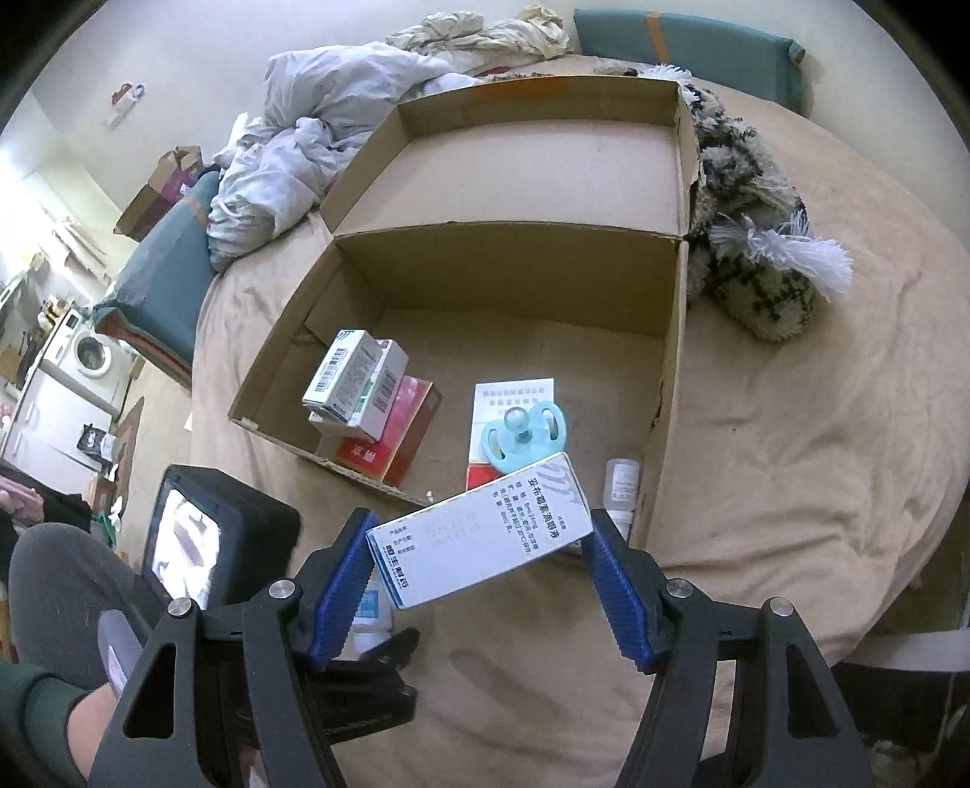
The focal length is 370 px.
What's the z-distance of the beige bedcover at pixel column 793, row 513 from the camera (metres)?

0.16 m

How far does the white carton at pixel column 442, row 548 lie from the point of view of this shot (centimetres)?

10 cm

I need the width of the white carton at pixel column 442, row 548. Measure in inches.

1 in

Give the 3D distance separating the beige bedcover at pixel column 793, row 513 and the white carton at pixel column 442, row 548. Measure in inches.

8 in

